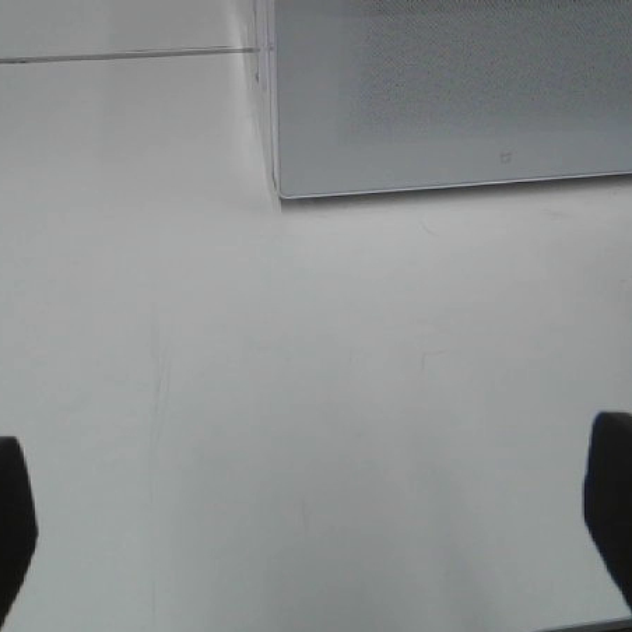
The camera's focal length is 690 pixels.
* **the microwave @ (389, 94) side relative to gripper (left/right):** right
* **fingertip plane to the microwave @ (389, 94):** 0.40 m
